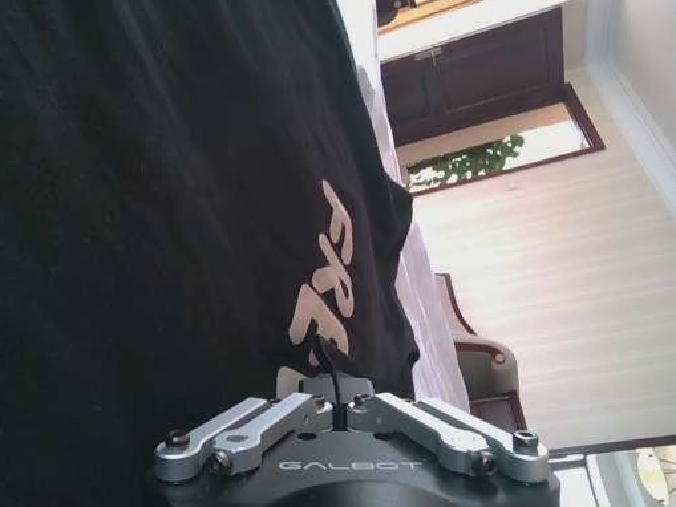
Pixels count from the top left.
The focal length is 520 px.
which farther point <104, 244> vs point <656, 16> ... point <656, 16>
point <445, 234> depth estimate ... 4.36 m
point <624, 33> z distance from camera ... 4.47 m
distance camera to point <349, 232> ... 0.32 m
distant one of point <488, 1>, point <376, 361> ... point <488, 1>
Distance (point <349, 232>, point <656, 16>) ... 4.62 m
